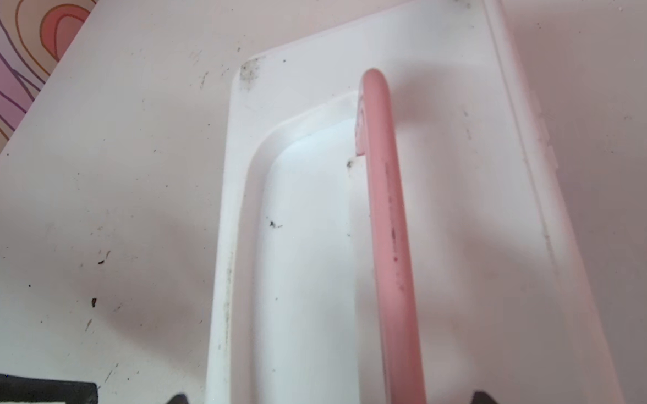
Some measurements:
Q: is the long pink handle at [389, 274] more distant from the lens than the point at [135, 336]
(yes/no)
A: No.
